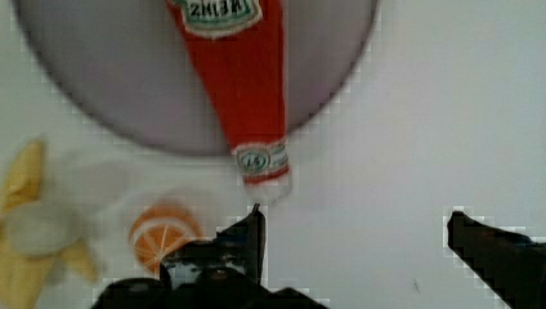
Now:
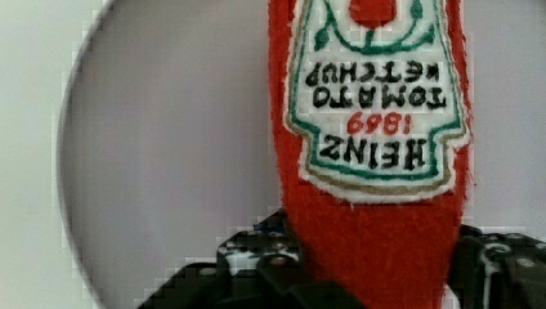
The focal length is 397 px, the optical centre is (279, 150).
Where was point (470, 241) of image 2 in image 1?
on the gripper
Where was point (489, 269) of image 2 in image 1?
on the gripper
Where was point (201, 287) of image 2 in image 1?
on the gripper
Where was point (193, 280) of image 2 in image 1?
on the gripper
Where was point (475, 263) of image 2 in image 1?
on the gripper
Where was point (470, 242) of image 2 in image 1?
on the gripper
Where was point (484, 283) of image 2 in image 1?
on the gripper
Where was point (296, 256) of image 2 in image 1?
on the gripper
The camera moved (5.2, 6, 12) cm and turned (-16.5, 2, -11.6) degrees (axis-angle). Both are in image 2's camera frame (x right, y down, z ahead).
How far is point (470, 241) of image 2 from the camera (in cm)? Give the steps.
Match in image 1: it moves with the camera, so can't triangulate
Depth ~ 12.8 cm
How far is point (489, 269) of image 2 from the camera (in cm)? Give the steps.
Match in image 1: it moves with the camera, so can't triangulate
Depth ~ 11.6 cm
